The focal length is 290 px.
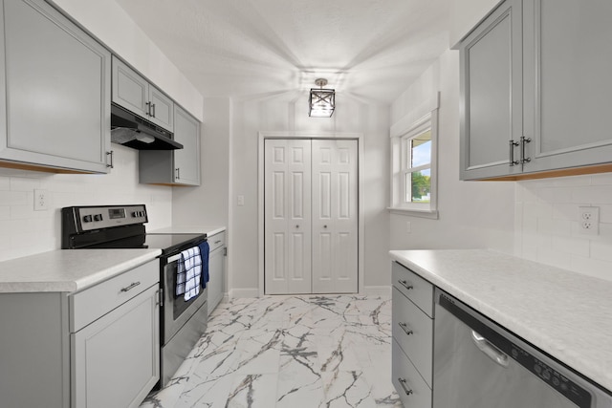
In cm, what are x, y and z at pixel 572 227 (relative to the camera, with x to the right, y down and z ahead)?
(121, 11, 131)

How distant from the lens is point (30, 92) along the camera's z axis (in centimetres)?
125

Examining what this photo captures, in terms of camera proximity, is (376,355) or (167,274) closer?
(167,274)

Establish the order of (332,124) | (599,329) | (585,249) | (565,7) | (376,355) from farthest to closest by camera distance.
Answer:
(332,124), (376,355), (585,249), (565,7), (599,329)

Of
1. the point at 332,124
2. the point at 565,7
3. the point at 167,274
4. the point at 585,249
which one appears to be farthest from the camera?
the point at 332,124

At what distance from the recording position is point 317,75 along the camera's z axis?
2770 millimetres

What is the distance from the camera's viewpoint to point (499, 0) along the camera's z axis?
129 centimetres

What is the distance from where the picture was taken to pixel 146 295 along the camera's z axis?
1.60 m

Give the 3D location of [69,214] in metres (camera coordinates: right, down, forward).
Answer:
(-1.46, 0.07, 1.79)

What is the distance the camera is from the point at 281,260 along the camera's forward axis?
3.54 m

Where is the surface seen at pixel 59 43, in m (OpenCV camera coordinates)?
(-1.18, -0.77, 1.39)

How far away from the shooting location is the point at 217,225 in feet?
10.9

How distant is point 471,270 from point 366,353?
4.16 ft

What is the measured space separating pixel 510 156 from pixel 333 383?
166 centimetres

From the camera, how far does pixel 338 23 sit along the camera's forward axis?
199 cm

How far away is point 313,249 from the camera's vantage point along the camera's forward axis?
3.57m

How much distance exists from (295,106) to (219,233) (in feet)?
5.70

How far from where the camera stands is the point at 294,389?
181 centimetres

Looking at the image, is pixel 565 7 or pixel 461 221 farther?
pixel 461 221

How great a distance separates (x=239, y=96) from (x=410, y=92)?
1880 mm

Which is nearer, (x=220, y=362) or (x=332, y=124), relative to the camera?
(x=220, y=362)

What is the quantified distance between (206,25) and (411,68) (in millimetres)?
1763

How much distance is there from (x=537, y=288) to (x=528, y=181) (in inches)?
29.2
